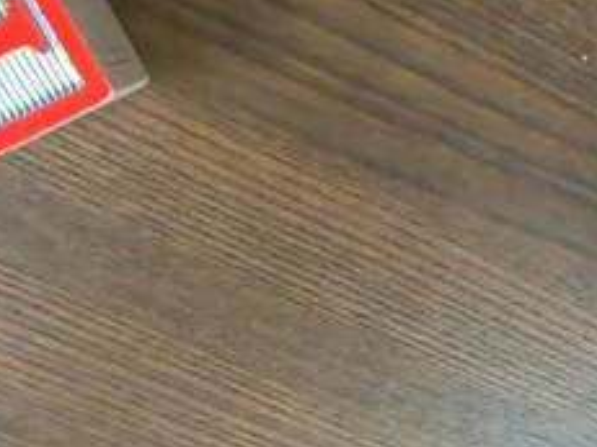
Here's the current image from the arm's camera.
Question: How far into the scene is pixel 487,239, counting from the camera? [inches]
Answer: 7.0 in

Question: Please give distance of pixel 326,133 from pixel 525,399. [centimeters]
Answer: 7.5 cm

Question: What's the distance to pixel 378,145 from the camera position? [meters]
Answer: 0.175 m

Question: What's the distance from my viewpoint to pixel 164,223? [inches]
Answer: 7.1 in

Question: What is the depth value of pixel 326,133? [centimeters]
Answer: 17.5 cm

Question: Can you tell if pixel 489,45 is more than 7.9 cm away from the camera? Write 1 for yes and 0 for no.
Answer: 1

